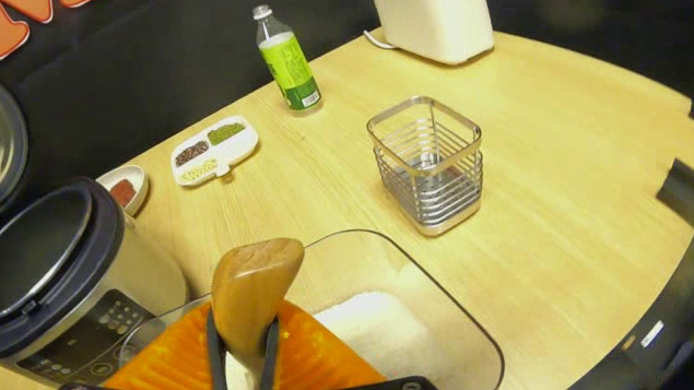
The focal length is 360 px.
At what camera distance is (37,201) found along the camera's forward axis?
0.274 m

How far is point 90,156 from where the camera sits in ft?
2.103

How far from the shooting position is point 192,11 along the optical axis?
1.850ft

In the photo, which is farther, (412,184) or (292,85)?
(292,85)

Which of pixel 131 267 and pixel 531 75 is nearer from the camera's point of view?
pixel 131 267

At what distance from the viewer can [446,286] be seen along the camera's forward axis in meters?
0.286

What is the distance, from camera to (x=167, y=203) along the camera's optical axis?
0.504m

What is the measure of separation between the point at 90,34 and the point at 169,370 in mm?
728

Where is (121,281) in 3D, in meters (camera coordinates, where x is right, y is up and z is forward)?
(-0.137, -0.069, 0.184)

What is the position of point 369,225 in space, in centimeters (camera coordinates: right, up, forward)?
(2.5, -3.6, 36.4)

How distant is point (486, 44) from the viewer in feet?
1.673

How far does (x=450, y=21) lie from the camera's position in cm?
46.4

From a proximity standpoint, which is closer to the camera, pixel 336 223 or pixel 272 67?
pixel 336 223

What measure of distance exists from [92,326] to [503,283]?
0.307 meters

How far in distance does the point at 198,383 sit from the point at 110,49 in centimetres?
72.8

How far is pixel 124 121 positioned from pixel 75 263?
1.996ft

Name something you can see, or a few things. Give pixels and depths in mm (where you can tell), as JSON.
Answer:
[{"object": "wooden table", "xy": [552, 182]}, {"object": "small bowl", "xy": [128, 187], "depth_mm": 548}, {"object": "rice cooker", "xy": [61, 287], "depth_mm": 156}, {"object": "wire chopstick holder", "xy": [428, 163]}, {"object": "wooden spoon", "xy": [248, 288], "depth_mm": 104}, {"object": "green bottle", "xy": [287, 60], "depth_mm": 493}]

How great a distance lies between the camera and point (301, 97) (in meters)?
0.545
